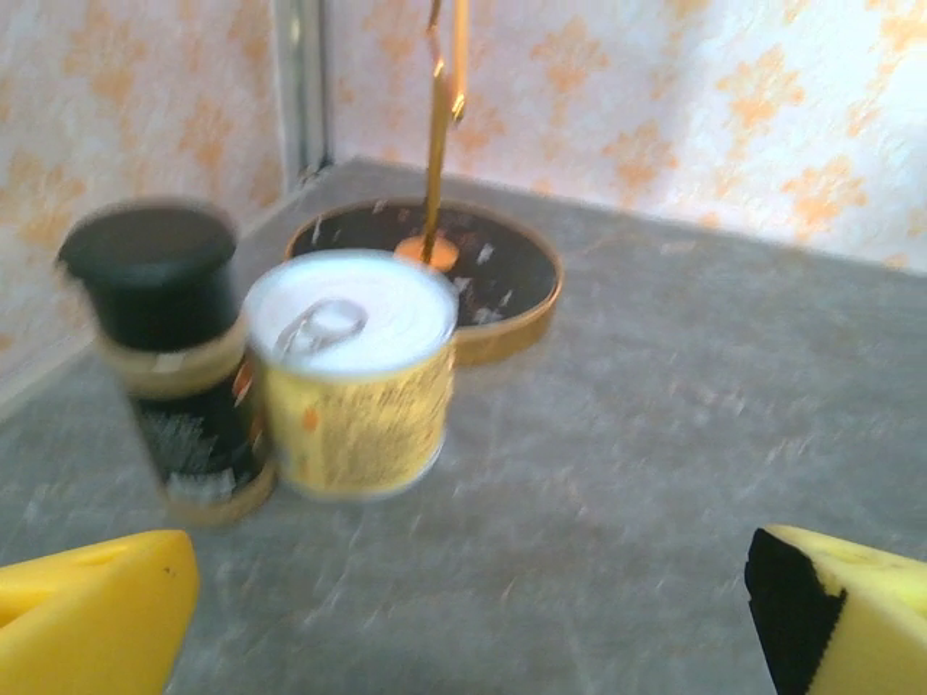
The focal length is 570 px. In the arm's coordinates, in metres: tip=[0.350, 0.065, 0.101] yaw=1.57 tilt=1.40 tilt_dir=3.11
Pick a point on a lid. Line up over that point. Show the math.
Lid: pixel (149, 259)
Going straight down, the gripper lands: below the picture
Offset right in the picture: about -0.078 m
Offset up in the picture: about 0.068 m
Picture right, in the arm's axes = (cos(yaw), sin(yaw)) = (cos(1.57), sin(1.57)) = (0.001, 1.000)
Picture up, in the arm's axes = (-sin(yaw), cos(yaw)) = (-1.000, 0.001)
Move = offset right * picture right + offset up * picture up = -0.078 * (0.001, 1.000) + 0.068 * (-1.000, 0.001) = (-0.068, -0.078) m
Goal = tip + move = (0.350, 0.065) + (-0.068, -0.078) = (0.282, -0.013) m
Distance to move = sqrt((-0.068)^2 + (-0.078)^2) = 0.103 m
Already lined up (within 0.02 m)? 0.103 >= 0.02, so no
